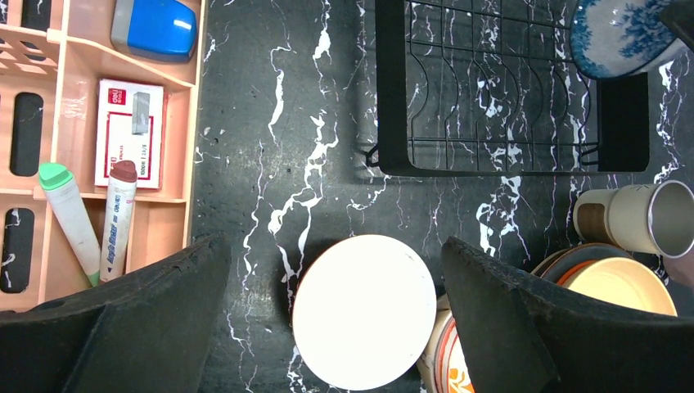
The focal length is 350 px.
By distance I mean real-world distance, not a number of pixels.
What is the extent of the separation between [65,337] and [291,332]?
0.261m

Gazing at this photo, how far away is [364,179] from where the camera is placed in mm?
328

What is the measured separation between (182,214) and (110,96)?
91 mm

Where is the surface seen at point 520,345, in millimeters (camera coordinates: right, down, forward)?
(43, 35, 84)

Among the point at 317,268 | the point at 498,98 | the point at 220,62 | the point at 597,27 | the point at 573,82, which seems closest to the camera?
the point at 317,268

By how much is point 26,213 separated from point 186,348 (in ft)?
0.726

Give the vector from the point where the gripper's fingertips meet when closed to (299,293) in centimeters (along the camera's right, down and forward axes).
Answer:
(-2.6, 4.8, 10.1)

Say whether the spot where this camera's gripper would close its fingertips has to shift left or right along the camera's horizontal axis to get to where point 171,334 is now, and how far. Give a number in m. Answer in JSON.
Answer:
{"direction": "left", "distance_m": 0.045}

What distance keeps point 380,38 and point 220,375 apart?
0.308 meters

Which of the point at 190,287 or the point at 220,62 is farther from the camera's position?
the point at 220,62

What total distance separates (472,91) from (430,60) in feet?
0.189

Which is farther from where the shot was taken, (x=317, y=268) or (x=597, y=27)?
(x=597, y=27)

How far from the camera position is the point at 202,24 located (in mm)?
246

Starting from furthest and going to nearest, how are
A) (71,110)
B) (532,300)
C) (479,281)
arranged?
(71,110) → (479,281) → (532,300)

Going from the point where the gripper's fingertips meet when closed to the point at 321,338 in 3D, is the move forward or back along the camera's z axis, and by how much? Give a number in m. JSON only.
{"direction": "forward", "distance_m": 0.111}

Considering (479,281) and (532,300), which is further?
(479,281)

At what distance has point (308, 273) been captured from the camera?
25.2cm

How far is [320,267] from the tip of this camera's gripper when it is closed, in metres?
0.113

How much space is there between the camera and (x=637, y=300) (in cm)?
38.1

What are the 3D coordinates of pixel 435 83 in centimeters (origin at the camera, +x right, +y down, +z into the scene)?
(9.6, -11.6, 35.4)

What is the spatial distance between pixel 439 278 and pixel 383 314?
0.095m

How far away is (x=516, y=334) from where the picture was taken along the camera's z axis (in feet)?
0.282

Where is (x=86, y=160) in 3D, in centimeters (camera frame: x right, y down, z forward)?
(-15.9, -2.5, 21.8)

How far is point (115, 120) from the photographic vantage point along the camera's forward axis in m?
0.225

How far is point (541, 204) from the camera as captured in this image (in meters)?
0.398

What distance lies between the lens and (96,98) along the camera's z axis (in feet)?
0.735

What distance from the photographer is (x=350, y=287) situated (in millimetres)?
277
